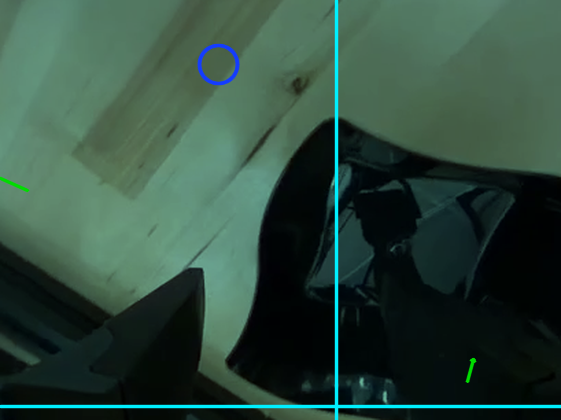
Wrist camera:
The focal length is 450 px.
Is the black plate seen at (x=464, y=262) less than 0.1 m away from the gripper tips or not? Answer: yes
